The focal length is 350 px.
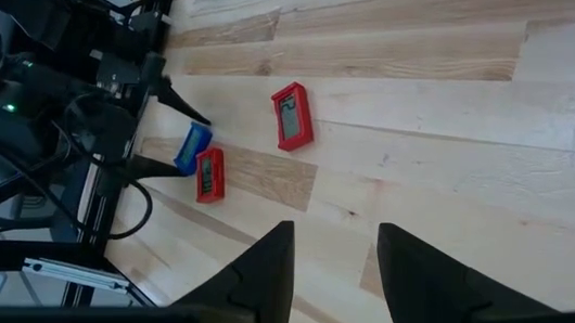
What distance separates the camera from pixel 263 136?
15.78 inches

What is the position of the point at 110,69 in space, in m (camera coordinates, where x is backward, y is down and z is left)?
(-0.676, -0.171, 0.330)

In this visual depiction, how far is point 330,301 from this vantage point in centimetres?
29.8

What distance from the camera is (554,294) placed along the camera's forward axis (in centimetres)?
19.8

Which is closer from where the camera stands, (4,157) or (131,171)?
(4,157)

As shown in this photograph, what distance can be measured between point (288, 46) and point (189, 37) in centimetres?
23.2

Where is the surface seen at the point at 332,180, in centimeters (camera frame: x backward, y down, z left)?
(-32.4, 1.8, -4.2)

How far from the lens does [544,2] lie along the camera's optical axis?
23.6 cm

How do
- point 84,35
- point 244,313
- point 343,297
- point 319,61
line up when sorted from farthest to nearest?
point 84,35 → point 319,61 → point 343,297 → point 244,313

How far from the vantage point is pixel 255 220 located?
0.381 metres

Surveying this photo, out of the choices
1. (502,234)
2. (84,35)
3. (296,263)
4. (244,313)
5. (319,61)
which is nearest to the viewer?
(244,313)

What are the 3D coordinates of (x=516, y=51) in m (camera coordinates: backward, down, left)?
(-0.241, -0.078, -0.162)

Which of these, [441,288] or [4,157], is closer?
[441,288]

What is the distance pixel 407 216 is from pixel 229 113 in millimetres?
269

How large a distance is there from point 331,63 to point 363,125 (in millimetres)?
81

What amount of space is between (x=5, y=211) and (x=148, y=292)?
1.731ft

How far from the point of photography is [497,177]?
0.233 m

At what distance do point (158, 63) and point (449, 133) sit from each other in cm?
32.0

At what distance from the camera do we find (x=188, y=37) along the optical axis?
56.8cm

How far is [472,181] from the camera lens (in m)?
0.243

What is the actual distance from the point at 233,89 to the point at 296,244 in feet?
0.736

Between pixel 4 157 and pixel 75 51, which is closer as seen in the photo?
pixel 4 157

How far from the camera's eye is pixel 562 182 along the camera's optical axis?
20.8 cm
